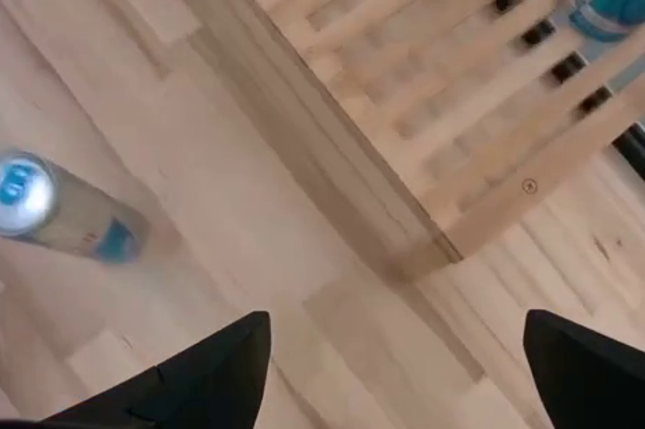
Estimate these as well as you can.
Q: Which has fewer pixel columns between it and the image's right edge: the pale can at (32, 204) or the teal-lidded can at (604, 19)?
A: the teal-lidded can
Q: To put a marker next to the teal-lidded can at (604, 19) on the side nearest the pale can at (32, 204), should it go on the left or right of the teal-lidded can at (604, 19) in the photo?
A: left
